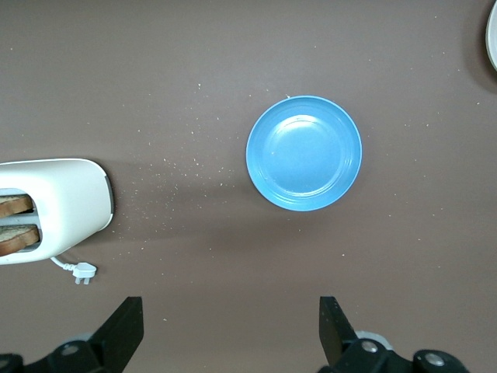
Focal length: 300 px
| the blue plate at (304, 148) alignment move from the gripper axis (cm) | right: 10.4, up: 10.3 |
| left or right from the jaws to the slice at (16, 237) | left |
